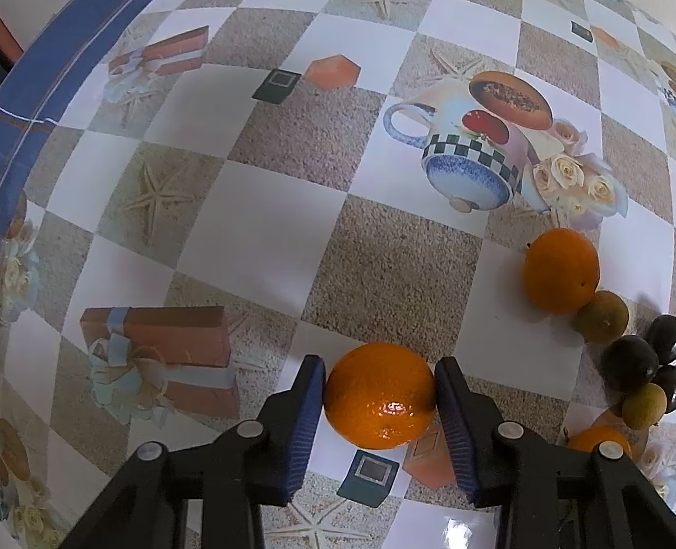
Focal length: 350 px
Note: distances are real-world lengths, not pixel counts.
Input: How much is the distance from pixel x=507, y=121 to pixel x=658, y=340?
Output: About 0.147 m, straight-line.
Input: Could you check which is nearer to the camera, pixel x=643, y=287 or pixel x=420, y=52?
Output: Looks like pixel x=643, y=287.
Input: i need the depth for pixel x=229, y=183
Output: Somewhere near 0.163 m.
